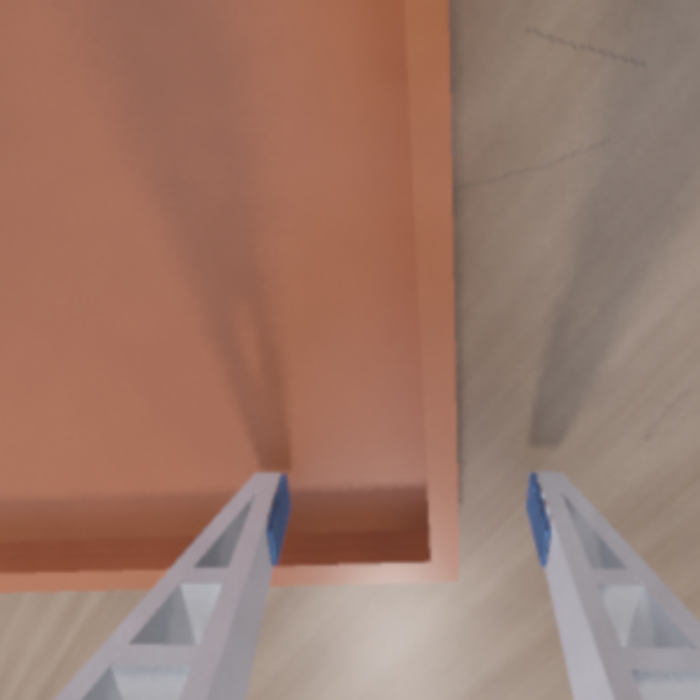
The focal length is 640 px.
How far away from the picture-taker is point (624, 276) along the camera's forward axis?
0.320ft

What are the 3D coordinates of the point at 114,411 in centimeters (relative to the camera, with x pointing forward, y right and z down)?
(11.3, -4.0, 1.1)

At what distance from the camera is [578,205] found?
0.308 feet

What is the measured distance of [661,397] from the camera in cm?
10.6

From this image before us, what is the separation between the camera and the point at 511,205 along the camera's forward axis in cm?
9.5

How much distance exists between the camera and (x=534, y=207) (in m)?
0.095

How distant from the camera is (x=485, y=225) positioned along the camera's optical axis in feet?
0.316

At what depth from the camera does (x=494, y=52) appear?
0.087 meters

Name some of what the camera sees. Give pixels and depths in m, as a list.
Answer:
- tray (126, 181): 0.096 m

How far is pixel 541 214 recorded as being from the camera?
0.095 meters
